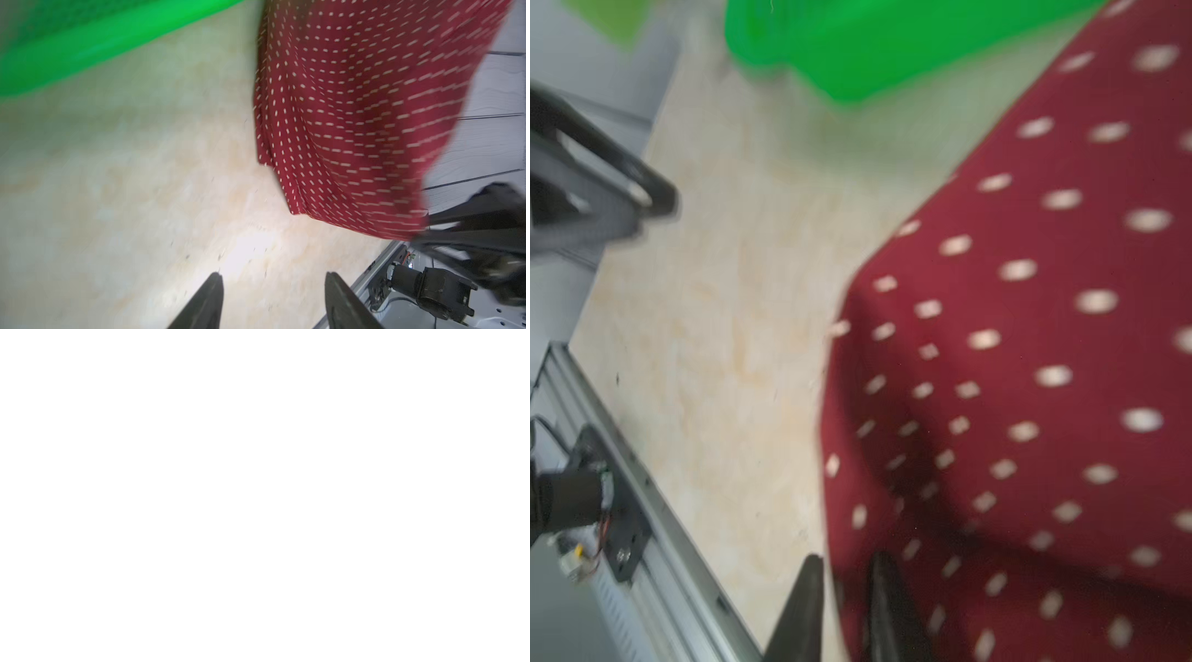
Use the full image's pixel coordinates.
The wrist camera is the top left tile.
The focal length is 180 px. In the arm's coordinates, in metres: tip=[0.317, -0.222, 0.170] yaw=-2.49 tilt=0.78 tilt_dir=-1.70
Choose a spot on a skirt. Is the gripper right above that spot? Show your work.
Skirt: at (355, 114)
Spot straight below the gripper: (194, 220)
Offset right in the image ~ 0.112 m
Offset up in the image ~ 0.102 m
Image right, in the arm's axes = (cos(yaw), sin(yaw)) = (cos(-2.49), sin(-2.49)) = (-0.795, -0.606)
Image up, in the arm's axes = (-sin(yaw), cos(yaw)) = (0.606, -0.795)
Move = offset right * image right + offset up * image up = 0.112 * (-0.795, -0.606) + 0.102 * (0.606, -0.795) = (-0.027, -0.149) m
New position = tip + move = (0.317, -0.222) + (-0.027, -0.149) = (0.290, -0.371) m
Distance to move = sqrt((-0.027)**2 + (-0.149)**2) = 0.151 m
Lined up (within 0.02 m)? 0.151 >= 0.02, so no
